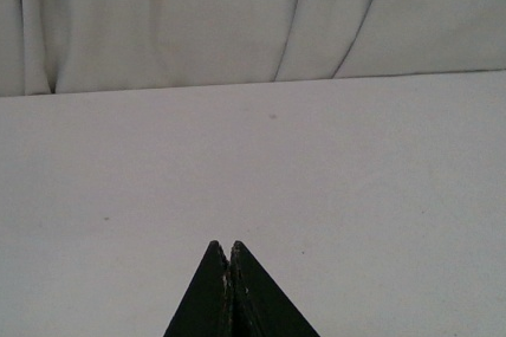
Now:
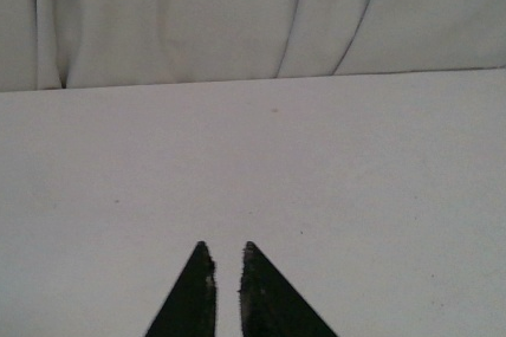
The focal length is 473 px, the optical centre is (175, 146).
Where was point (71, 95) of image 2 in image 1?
[60, 100]
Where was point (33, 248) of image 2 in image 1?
[16, 272]
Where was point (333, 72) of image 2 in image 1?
[334, 75]
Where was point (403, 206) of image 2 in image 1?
[410, 221]
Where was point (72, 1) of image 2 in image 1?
[60, 3]
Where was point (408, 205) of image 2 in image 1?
[415, 220]
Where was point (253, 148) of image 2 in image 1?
[251, 158]
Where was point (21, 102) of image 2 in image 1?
[8, 108]
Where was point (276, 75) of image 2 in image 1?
[274, 78]
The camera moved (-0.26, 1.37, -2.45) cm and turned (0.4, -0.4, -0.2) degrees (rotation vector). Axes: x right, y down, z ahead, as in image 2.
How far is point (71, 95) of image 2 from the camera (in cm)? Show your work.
In image 1: (60, 100)
Lens distortion: small
With the camera's turn undone = (60, 100) rotated by (-0.4, 0.4, 0.2) degrees = (64, 103)
Disparity in y = 103 − 95 = 8 px, too small to triangulate
Depth by eye ≈ 60.1 cm
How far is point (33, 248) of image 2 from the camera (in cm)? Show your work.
In image 1: (16, 272)
Lens distortion: small
With the camera's turn undone = (16, 272) rotated by (-0.4, 0.4, 0.2) degrees = (19, 275)
Disparity in y = 275 − 248 = 27 px
Pixels from centre = 275 − 146 = 129 px
Depth = (focal length × move down − pixels from centre × move ahead) ÷ disparity = (473 × 1.37 − 129 × (-2.45)) ÷ 27 = (648.01 − (-316.05)) ÷ 27 = 964.06 ÷ 27 = 35.7 cm
